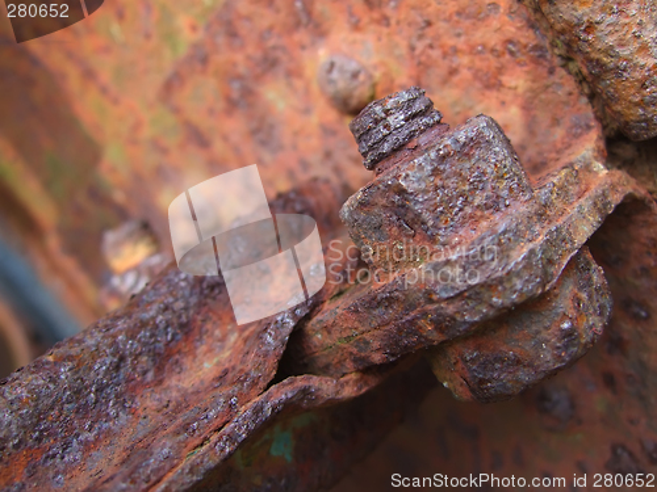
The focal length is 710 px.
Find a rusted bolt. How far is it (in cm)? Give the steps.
Location: (465, 256)
Opposite edges: (352, 130), (570, 361)
Apparent span = sqrt((570 - 352)**2 + (361 - 130)**2) = 318 px
True span ~ 4.0 cm
Depth = focal length * true span / apparent span = 710 * 4.0 / 318 = 8.9 cm
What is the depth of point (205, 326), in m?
0.116
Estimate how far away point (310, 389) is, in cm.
9.8
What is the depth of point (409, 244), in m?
0.091
